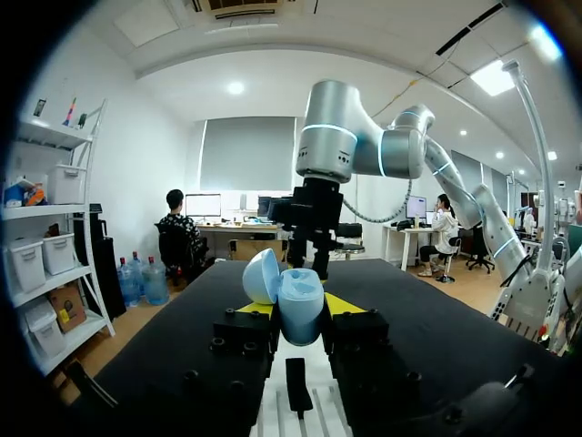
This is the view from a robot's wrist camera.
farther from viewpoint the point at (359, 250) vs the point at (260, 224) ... point at (260, 224)
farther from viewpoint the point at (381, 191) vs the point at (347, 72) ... point at (381, 191)
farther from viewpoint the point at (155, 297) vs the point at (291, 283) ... point at (155, 297)
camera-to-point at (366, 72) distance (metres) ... 1.49
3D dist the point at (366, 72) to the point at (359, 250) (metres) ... 1.93
